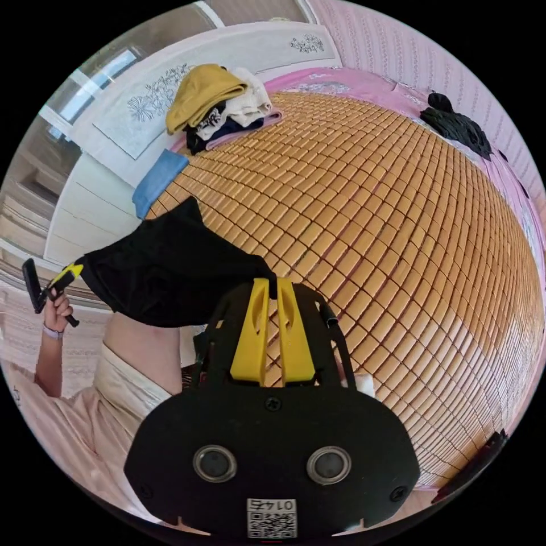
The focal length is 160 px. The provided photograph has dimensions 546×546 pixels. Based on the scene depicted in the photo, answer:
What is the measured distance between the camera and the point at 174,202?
38.8cm

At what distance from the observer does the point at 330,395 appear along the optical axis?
45 mm

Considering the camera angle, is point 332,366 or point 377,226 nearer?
point 332,366

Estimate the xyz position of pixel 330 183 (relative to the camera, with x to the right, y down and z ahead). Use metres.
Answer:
(0.111, -0.179, 0.260)

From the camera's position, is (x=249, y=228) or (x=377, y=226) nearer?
(x=377, y=226)

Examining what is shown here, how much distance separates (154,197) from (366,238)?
637mm

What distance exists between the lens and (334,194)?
0.251 meters

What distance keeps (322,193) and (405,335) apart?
0.271m

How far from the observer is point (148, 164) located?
0.509m

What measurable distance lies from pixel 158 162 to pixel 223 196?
1.618 ft

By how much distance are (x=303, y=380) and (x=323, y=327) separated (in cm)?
2.9

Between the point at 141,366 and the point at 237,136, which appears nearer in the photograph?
the point at 141,366

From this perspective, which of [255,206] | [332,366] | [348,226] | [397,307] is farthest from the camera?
[255,206]

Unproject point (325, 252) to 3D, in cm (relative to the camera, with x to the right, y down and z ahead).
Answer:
(8.2, -4.0, 23.5)

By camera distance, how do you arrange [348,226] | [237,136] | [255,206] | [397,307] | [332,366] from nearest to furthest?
[332,366] < [397,307] < [348,226] < [255,206] < [237,136]

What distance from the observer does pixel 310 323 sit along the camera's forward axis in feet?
0.259

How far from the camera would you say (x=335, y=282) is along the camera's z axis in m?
0.222

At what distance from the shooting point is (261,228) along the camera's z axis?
0.901ft

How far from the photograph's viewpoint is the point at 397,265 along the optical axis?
19.8 cm

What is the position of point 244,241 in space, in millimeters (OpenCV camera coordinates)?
(-51, -66, 280)

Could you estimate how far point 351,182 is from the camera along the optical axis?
0.810 feet

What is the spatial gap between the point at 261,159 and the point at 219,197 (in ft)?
0.453

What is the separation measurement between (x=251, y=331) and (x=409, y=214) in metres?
0.316
